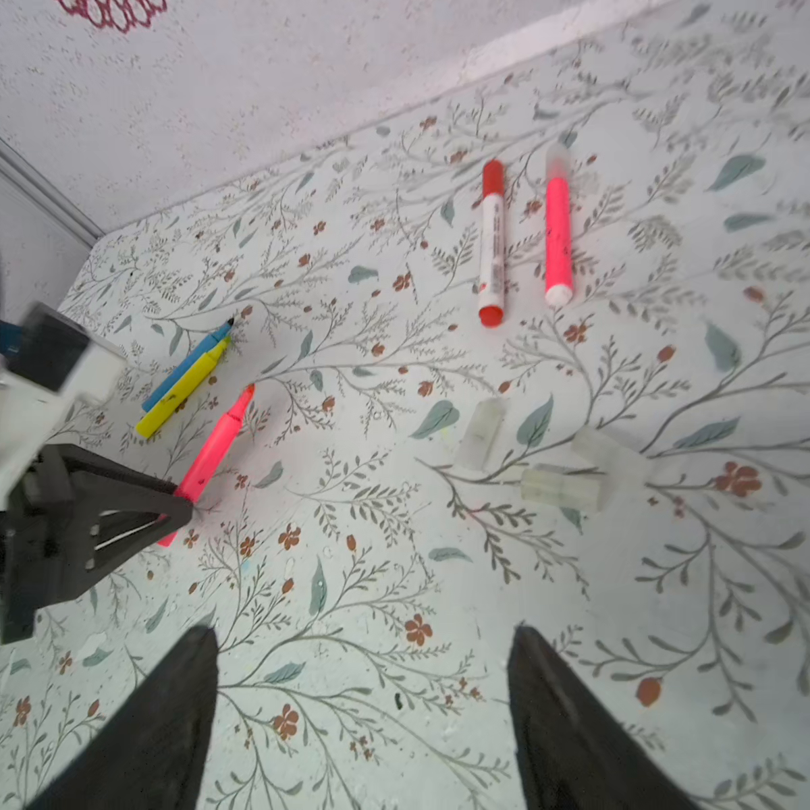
Could you work out how far sideways the hand needs to shift to line up with the blue plastic marker pen located at (216, 335)?
(A) right: 0.137 meters
(B) left: 0.137 meters
B
Could you work out how far sideways the hand needs to shift to line up with the pink pen located at (221, 440)?
(A) left: 0.097 meters
(B) right: 0.097 meters
A
Could you work out how far sideways the hand needs to shift to line up with the red cap located at (491, 167)?
(A) left: 0.106 meters
(B) right: 0.106 meters
B
fingertips to the pink pen located at (221, 440), forward component along the tool axis only?
(A) 0.103 meters
(B) 0.210 meters
B
